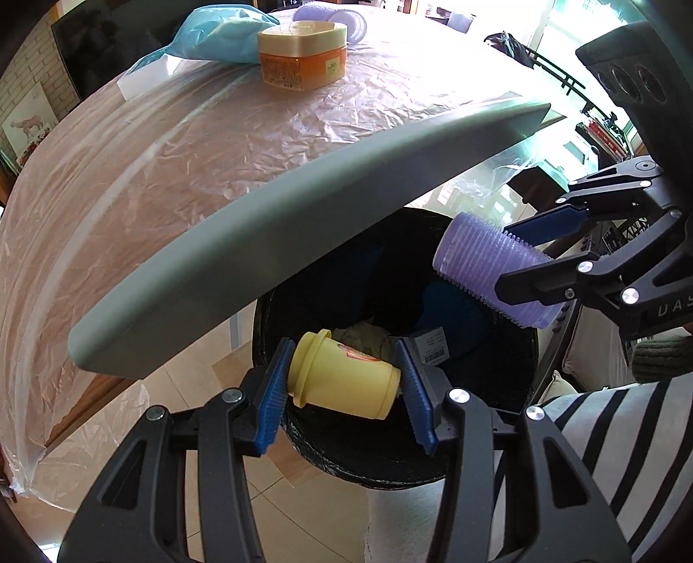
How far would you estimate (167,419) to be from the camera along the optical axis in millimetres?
57

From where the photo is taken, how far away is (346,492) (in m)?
0.627

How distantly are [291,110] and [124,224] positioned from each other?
0.094 meters

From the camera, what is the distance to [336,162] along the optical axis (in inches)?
2.73

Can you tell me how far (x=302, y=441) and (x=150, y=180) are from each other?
179 millimetres

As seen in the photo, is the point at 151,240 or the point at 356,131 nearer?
the point at 151,240

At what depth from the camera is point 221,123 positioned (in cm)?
10.6

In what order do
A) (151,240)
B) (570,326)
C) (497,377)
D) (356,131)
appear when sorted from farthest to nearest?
(570,326) > (497,377) > (356,131) > (151,240)

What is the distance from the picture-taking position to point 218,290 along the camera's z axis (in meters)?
0.069

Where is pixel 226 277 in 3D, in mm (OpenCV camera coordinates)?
(-32, -2, 67)

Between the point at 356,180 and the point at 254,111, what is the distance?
0.278ft

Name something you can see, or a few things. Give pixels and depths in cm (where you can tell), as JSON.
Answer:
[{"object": "blue cloth", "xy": [216, 34]}, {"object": "open black-lined trash bin", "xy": [511, 381], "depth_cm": 18.1}, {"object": "small yellow bottle", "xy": [341, 381], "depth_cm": 9.4}, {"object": "orange jar", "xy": [302, 52]}]

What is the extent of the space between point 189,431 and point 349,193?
8.4 cm

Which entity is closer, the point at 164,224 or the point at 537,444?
the point at 537,444

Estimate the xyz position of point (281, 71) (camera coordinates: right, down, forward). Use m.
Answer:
(-0.034, -0.116, 0.108)

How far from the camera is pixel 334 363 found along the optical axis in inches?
3.79

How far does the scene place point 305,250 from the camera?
0.272 ft

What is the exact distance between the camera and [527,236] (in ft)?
0.401
